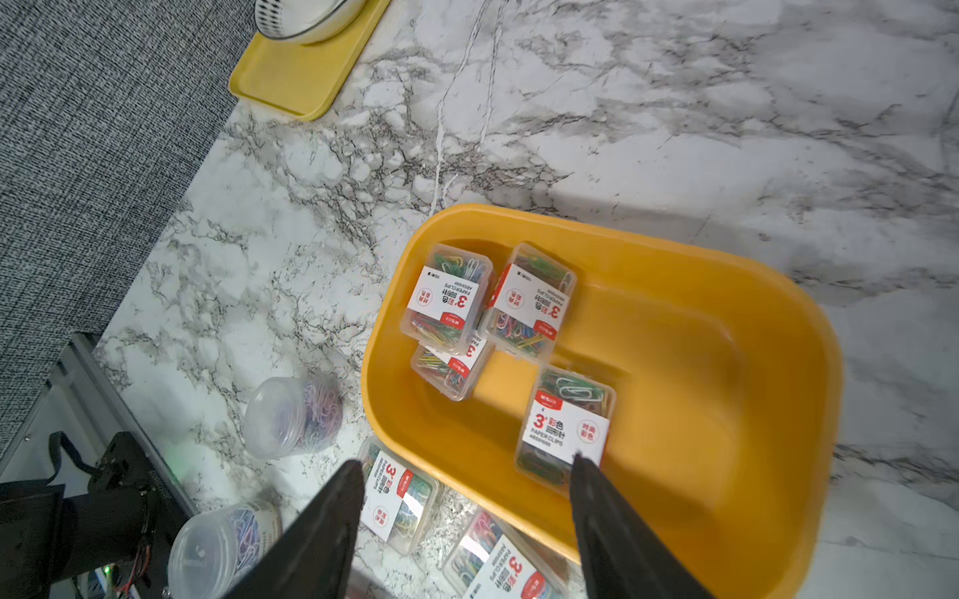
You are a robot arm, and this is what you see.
Measured from the gripper's fingertips, which is farther: the storage box seen at (753, 415) or the paper clips seen at (529, 302)?
[A] the storage box [B] the paper clips
Answer: [A]
In the displayed image, does the lone pack seen at (563, 415) lie down or up relative to the paper clips seen at (529, 302)?
[A] down [B] up
Answer: [A]
To back off from the lone pack seen at (563, 415), should the gripper slide right or left?
[A] left [B] right
Answer: [A]
Moving forward 0.07 meters, would the gripper's fingertips go farther than the lone pack seen at (563, 415)?
[A] No [B] Yes
Answer: [A]
